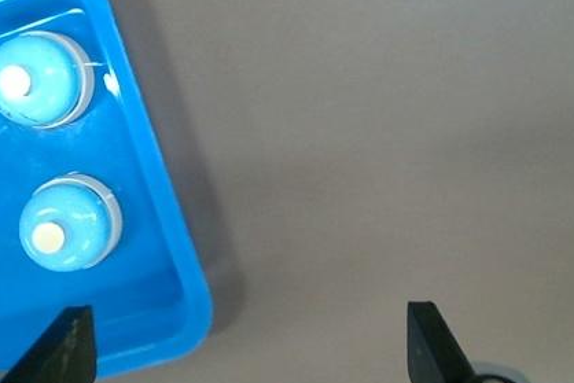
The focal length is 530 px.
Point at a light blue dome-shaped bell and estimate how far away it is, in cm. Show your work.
Pixel: (40, 73)
Edges: (39, 32), (39, 126)
Size in the image = 126 - 32 = 94 px
True size: about 5.9 cm
Distance from the camera = focal length * true size / size in the image = 530 * 5.9 / 94 = 33.3 cm
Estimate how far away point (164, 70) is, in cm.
35.6
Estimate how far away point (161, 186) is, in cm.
33.0
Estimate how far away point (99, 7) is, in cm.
32.1
